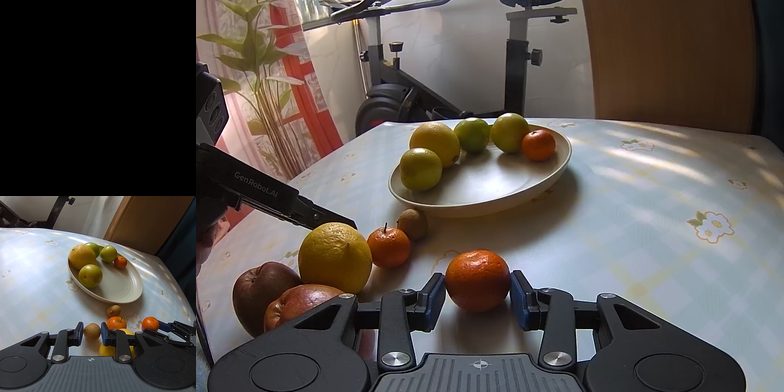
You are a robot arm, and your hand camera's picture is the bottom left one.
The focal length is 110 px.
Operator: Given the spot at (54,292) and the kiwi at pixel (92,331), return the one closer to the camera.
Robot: Going with the kiwi at pixel (92,331).
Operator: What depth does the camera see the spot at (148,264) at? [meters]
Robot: 0.440 m or so.
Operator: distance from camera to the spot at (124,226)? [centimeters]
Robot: 42.1 cm.
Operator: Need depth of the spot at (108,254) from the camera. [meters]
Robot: It's 0.285 m away.
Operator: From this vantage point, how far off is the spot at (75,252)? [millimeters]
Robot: 213 mm.
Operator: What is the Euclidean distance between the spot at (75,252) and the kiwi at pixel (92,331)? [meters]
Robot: Roughly 0.154 m.
